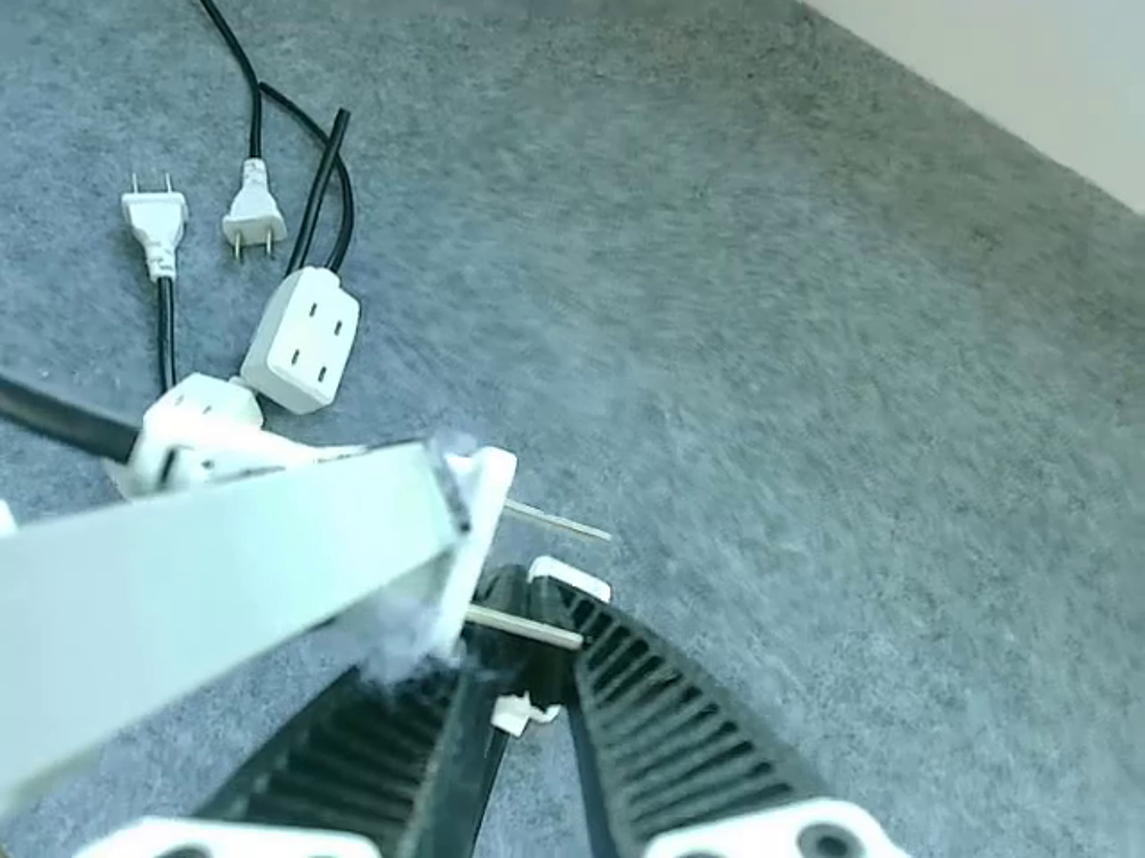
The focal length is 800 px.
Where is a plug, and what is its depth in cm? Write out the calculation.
Location: (296, 358)
Edges: (279, 402), (332, 274)
Apparent size = sqrt((332 - 279)**2 + (402 - 274)**2) = 139 px
True size ~ 5.4 cm
Distance from the camera = focal length * true size / apparent size = 800 * 5.4 / 139 = 31.1 cm
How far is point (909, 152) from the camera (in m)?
0.40
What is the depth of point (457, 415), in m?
0.32
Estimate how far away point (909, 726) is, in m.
0.29
